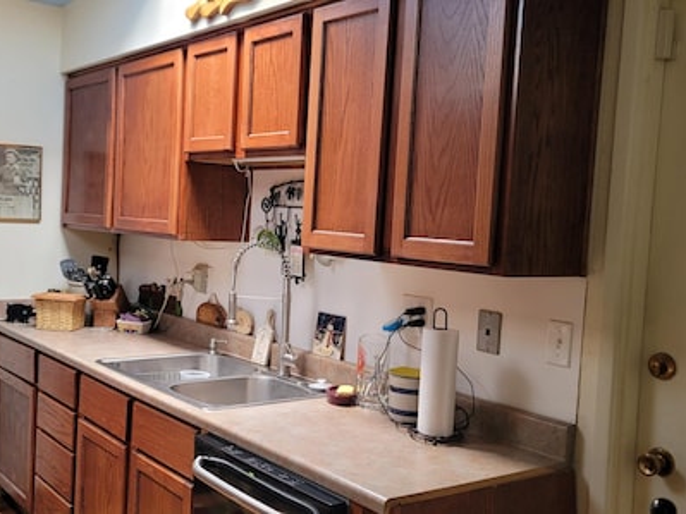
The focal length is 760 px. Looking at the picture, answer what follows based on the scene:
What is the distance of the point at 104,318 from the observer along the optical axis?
3546 mm

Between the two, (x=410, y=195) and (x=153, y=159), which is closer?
(x=410, y=195)

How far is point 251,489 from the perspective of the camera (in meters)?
1.87

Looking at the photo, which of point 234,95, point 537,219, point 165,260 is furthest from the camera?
point 165,260

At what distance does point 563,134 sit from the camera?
185cm

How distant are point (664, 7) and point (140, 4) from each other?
209 cm

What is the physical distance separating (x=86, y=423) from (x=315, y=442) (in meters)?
1.22

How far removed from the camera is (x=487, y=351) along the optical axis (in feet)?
7.12

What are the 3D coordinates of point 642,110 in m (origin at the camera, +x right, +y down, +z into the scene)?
(0.68, -0.34, 1.83)

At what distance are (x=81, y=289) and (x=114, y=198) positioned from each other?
0.65 metres

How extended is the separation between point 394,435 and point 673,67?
1.13 meters

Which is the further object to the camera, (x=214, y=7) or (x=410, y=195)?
(x=214, y=7)

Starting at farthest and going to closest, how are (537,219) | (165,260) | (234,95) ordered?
1. (165,260)
2. (234,95)
3. (537,219)

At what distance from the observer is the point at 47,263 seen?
12.2ft

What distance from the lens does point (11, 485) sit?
3384mm

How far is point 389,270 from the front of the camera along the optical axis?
8.03ft

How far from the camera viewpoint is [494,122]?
5.78 ft

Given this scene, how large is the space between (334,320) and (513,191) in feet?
3.41

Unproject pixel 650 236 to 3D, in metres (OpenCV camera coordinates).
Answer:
(0.72, -0.05, 1.87)

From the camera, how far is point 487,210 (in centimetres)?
177

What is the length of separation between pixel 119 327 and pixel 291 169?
49.7 inches

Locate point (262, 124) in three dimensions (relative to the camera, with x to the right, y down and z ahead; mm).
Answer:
(-266, -435, 2486)

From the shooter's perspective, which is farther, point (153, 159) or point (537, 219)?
point (153, 159)
